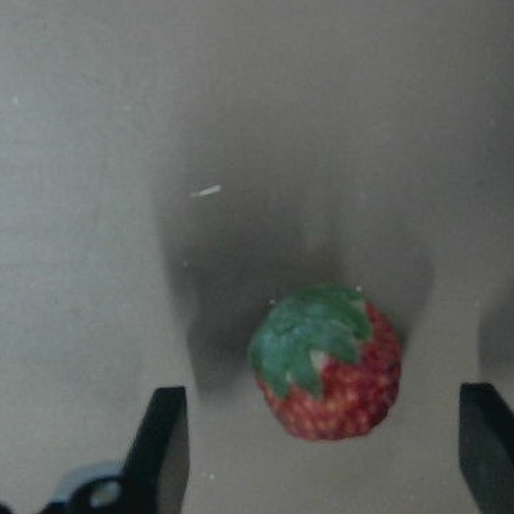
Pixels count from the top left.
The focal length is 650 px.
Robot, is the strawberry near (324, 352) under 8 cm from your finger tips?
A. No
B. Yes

B

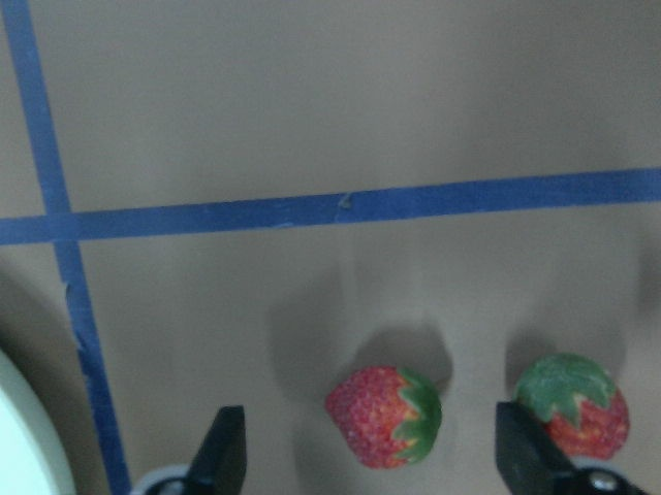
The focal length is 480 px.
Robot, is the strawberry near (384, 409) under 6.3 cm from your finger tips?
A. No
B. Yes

B

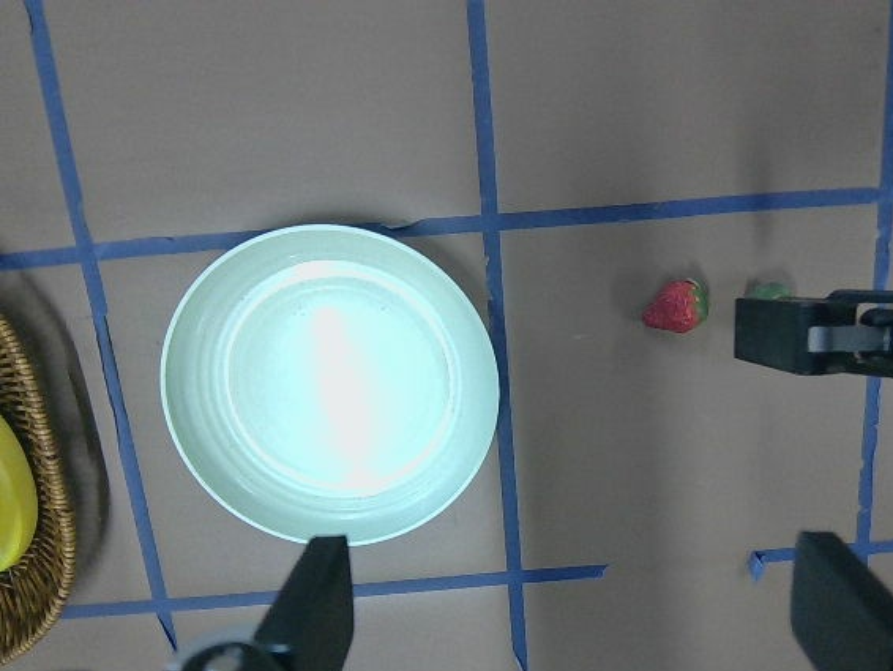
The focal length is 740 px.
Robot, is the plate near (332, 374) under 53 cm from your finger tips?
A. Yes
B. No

A

